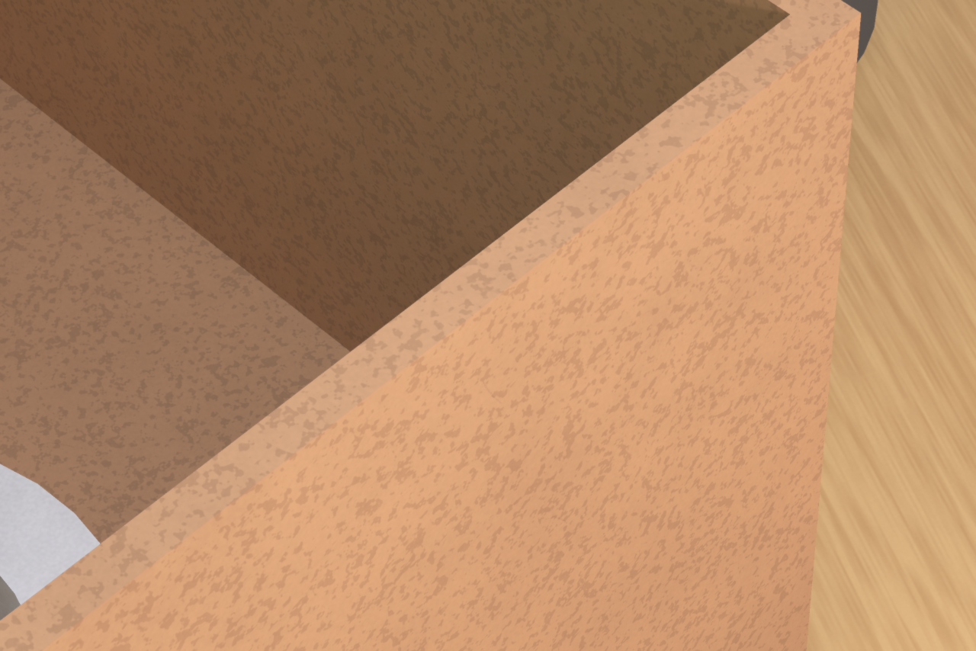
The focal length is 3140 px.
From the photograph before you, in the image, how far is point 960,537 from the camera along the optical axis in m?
0.600

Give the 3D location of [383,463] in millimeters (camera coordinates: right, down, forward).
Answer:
(-14, 19, 421)

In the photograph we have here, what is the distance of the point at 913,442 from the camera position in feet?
2.016

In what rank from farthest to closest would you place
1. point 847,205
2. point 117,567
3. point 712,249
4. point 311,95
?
point 847,205
point 311,95
point 712,249
point 117,567

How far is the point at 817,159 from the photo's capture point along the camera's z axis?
0.467m

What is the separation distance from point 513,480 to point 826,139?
0.069m

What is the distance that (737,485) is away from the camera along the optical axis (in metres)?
0.511

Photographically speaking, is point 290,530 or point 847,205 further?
point 847,205

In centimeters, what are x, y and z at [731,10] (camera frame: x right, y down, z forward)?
(3.6, -4.6, 46.1)

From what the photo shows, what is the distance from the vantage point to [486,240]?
55.9 centimetres

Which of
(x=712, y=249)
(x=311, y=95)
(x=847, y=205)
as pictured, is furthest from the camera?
(x=847, y=205)

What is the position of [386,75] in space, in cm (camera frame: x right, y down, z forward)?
(-1.8, -4.4, 55.1)

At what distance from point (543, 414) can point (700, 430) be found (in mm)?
49

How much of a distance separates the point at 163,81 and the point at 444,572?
7.79 inches

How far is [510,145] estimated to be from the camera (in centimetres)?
53.3

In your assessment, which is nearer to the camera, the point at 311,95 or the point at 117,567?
the point at 117,567

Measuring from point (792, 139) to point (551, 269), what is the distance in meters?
0.052

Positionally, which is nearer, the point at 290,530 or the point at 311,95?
the point at 290,530

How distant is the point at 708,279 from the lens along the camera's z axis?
1.516 ft

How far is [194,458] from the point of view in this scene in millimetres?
613

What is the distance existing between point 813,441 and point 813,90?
8.9 centimetres

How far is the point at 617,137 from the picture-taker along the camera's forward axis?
50.6cm

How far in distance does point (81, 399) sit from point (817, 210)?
7.87 inches
